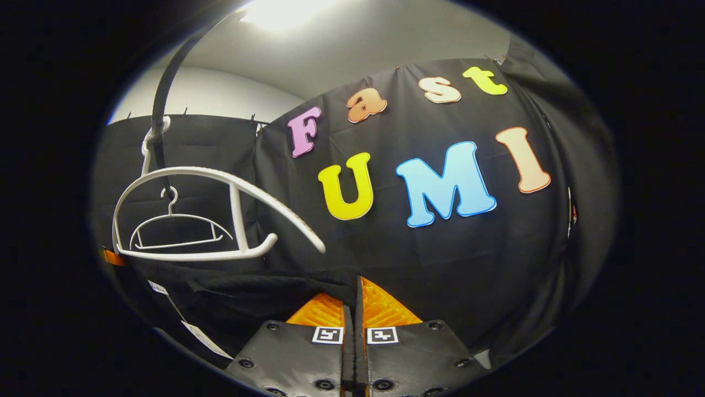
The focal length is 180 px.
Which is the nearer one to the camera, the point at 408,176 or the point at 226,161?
the point at 408,176

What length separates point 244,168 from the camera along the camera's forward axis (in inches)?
45.26

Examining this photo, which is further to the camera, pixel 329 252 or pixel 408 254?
pixel 329 252

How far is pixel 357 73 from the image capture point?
6.801 ft

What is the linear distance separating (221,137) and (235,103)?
34.03 inches

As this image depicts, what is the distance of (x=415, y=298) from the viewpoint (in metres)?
0.70

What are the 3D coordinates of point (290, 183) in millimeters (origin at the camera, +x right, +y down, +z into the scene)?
(-420, -143, 1116)

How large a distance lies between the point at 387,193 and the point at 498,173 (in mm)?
556

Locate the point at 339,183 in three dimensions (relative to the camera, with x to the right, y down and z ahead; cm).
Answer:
(-7.7, -11.8, 96.4)

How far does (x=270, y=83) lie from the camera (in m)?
1.80

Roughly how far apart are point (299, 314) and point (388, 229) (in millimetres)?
765

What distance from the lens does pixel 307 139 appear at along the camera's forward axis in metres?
1.06

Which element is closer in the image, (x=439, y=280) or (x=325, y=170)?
(x=439, y=280)

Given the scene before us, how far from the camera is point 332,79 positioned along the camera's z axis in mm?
2126

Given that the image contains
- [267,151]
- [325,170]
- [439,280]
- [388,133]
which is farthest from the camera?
[267,151]

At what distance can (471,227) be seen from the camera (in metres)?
0.64

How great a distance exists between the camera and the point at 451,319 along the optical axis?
599 mm

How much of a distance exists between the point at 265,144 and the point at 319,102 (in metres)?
0.57

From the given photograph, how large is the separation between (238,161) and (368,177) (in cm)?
99.9

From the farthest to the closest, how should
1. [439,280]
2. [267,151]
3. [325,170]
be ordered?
[267,151] → [325,170] → [439,280]

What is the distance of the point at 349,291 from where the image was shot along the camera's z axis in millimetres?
113

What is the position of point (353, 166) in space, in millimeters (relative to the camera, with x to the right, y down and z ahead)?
(1, -218, 911)

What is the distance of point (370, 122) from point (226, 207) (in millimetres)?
1086
